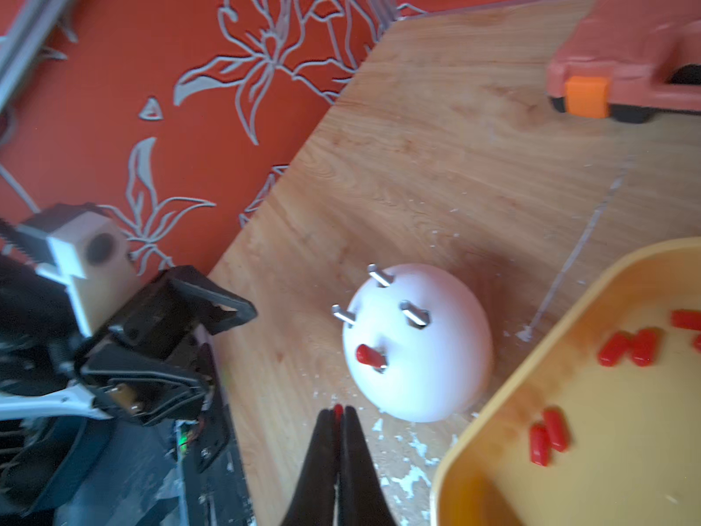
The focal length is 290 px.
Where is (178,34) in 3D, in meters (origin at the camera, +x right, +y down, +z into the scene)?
(-0.311, -0.383, 0.507)

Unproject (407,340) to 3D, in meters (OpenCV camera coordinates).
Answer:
(0.038, 0.048, 0.202)

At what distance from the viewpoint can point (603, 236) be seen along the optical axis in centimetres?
26.1

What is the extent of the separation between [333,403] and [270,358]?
5.44 inches

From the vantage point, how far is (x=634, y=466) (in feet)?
0.658

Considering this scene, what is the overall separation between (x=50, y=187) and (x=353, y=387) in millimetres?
627

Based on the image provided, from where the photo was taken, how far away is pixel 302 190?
0.587 metres

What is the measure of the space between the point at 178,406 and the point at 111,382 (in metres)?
0.052

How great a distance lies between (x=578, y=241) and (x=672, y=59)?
146mm

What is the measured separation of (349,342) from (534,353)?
126 mm

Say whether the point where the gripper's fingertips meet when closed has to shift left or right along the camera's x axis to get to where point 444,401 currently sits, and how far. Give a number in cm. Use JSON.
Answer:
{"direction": "right", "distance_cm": 6.9}

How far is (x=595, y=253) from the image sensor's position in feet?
0.854

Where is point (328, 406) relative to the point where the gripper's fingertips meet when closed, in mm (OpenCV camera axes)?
(-23, 109, 255)

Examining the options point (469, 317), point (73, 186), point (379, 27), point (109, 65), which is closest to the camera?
point (469, 317)

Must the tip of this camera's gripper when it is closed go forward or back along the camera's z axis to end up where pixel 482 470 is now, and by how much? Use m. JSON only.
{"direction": "forward", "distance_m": 0.136}

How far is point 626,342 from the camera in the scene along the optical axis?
0.726ft

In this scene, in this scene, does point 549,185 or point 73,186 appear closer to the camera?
point 549,185

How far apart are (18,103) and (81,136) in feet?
0.269

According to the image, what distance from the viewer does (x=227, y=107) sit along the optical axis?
598 mm

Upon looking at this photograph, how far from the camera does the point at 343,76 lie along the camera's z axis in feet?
2.286

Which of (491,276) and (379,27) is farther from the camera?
(379,27)

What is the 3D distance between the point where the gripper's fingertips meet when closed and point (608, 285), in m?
0.196

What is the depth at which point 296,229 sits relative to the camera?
545 millimetres

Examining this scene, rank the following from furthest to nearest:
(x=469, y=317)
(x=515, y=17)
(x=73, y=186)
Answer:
(x=73, y=186), (x=515, y=17), (x=469, y=317)

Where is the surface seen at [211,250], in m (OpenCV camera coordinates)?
(-0.345, -0.030, 0.711)

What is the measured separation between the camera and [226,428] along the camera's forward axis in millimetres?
435

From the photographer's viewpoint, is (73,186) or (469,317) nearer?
(469,317)
